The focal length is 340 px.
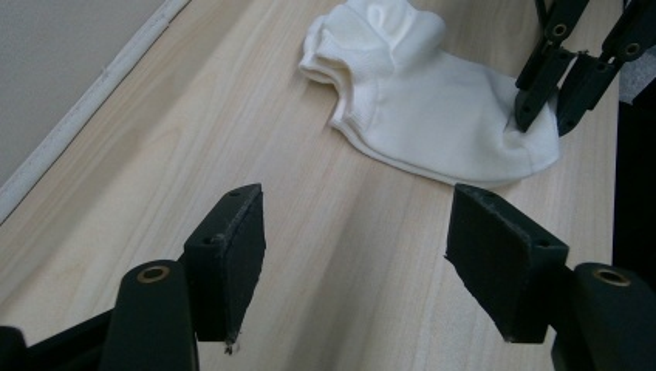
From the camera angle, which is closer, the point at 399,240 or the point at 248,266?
the point at 248,266

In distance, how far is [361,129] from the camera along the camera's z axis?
0.189 m

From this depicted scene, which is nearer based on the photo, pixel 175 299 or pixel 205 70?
pixel 175 299

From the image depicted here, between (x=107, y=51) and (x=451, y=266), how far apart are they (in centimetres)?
21.5

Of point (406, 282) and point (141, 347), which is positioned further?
point (406, 282)

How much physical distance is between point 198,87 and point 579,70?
7.84 inches

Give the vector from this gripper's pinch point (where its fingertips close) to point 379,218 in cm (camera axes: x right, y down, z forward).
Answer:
(1.7, 0.9, 5.7)

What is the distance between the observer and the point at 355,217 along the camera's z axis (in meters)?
0.170

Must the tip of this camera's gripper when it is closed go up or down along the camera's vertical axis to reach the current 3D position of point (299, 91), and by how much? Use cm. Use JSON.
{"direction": "up", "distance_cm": 6.3}

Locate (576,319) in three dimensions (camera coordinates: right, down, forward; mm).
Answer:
(46, 25, 62)

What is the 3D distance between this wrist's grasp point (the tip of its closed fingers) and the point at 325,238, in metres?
0.056

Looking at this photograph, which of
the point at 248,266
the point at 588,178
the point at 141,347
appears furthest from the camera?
the point at 588,178

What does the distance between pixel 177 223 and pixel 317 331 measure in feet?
0.280

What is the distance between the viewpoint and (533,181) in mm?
182

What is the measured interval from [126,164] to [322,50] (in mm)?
124

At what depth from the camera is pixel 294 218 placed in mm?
169

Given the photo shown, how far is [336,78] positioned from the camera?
0.196 metres

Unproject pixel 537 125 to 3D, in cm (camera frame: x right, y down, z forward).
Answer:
(10.5, -3.0, 16.7)

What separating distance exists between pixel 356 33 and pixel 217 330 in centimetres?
18.3

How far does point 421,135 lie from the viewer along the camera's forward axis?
189 millimetres

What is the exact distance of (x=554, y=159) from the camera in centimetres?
16.4

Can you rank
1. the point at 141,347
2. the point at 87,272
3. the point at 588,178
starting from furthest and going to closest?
the point at 588,178 > the point at 87,272 > the point at 141,347

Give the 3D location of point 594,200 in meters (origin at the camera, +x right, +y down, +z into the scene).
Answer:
(0.143, 0.008, 0.179)

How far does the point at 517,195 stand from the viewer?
178 millimetres

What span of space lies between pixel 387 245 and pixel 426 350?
49mm

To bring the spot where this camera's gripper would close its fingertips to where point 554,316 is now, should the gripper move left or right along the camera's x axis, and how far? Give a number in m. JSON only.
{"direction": "right", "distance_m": 0.038}

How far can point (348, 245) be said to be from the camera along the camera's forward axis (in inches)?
6.48
